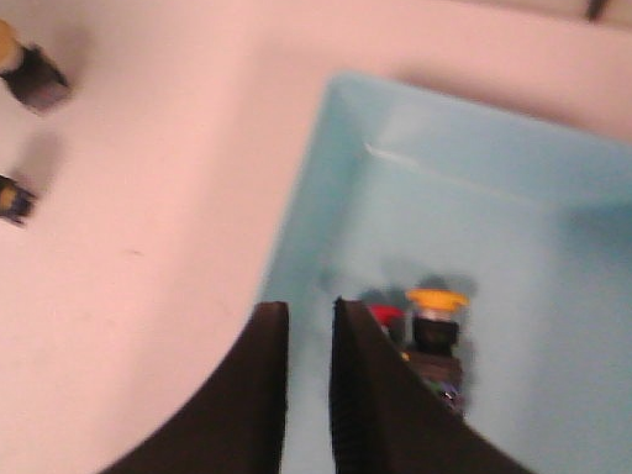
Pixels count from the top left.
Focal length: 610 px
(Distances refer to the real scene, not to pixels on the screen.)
Pixel x=510, y=0 and pixel x=91, y=27 sit about 0.346 m from each other.
The distance from the camera to pixel x=584, y=306 is 0.400 m.
In camera coordinates, pixel x=91, y=27 has a depth of 0.512 m.
Comparing pixel x=146, y=241 and pixel x=588, y=395, the more distant object is pixel x=146, y=241.
From where the picture was taken, pixel x=510, y=0 is about 0.463 m away.
The range from the camera to pixel x=515, y=457 is 0.392 m.
The estimated depth of pixel x=512, y=433 from the camera is 0.394 m.
The estimated distance from pixel x=515, y=457 to pixel x=512, y=433 is 0.014 m.
